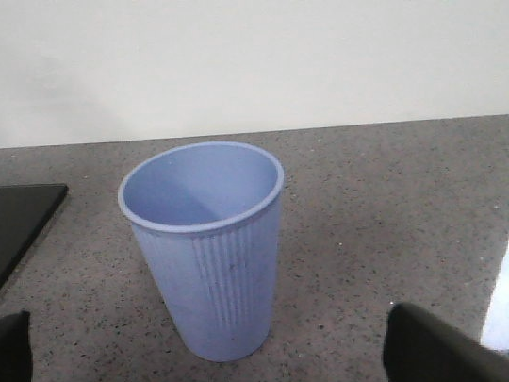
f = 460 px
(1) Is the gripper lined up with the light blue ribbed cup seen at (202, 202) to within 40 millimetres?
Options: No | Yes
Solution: Yes
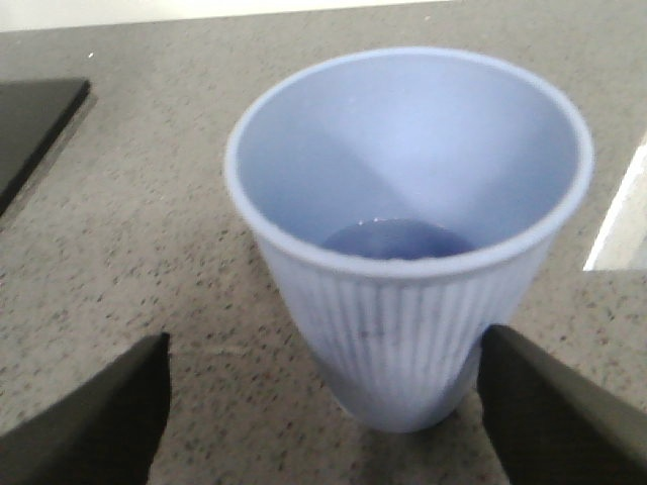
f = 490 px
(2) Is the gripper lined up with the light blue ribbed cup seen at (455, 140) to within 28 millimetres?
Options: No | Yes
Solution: No
